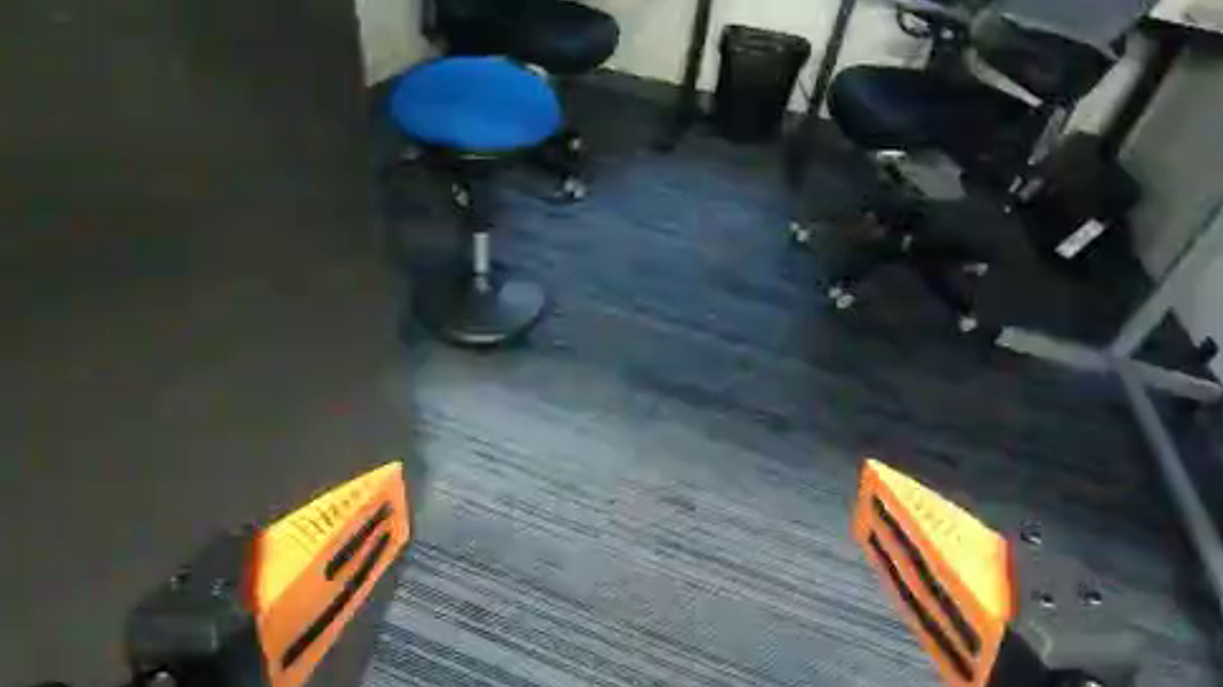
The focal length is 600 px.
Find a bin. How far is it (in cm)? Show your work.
Pixel: (761, 59)
Endpoints: (718, 80), (790, 90)
Size in pixels = √((790 − 718)² + (90 − 80)²) = 73 px
True size ≈ 30.9 cm
Depth = focal length × true size ÷ size in pixels = 600 × 30.9 ÷ 73 = 254.0 cm
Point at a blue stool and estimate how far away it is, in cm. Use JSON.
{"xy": [476, 114], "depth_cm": 110.5}
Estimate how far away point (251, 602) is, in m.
0.119
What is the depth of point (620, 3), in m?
2.760
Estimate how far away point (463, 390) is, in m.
1.316
